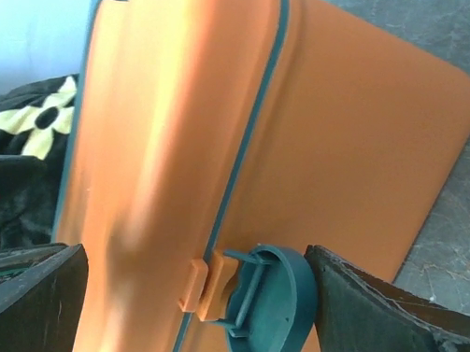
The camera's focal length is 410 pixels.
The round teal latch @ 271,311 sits 0.035 meters from the gripper's fingertips.
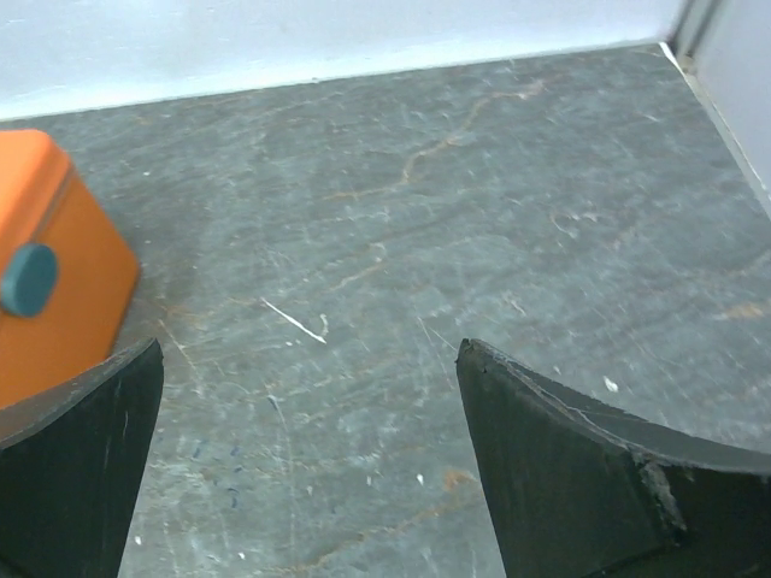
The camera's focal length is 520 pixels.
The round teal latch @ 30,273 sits 0.243 meters from the gripper's fingertips.
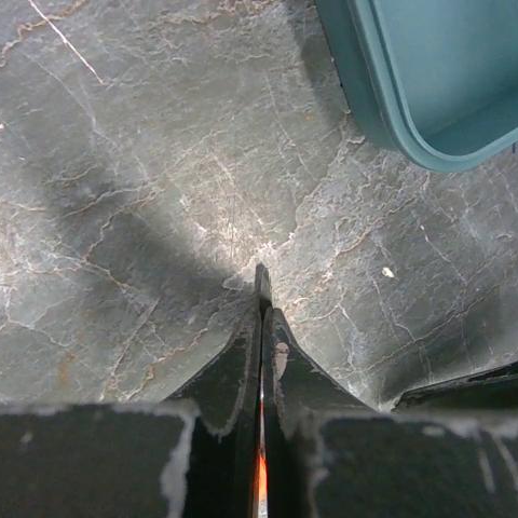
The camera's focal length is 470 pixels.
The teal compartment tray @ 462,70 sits 0.106 meters from the gripper's fingertips.
